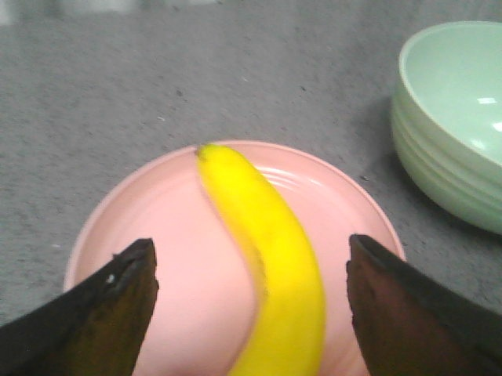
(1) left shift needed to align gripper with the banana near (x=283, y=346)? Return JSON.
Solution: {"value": false}
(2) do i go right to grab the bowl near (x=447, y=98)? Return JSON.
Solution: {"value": true}
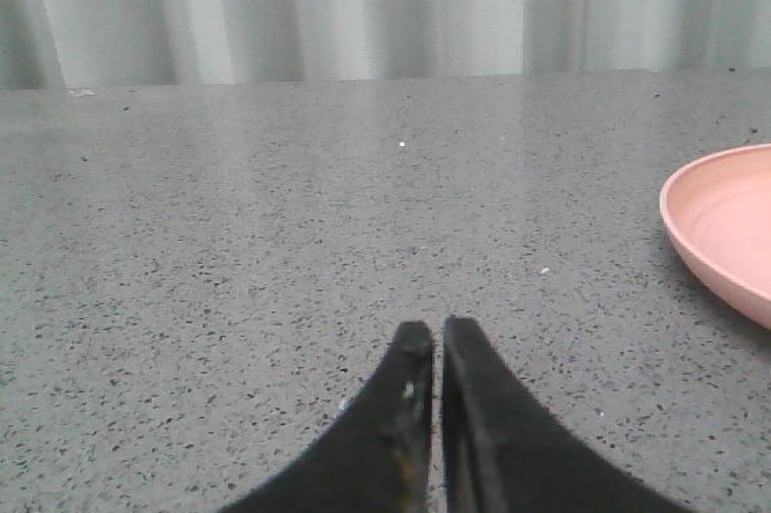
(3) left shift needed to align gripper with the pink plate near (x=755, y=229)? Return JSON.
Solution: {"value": false}
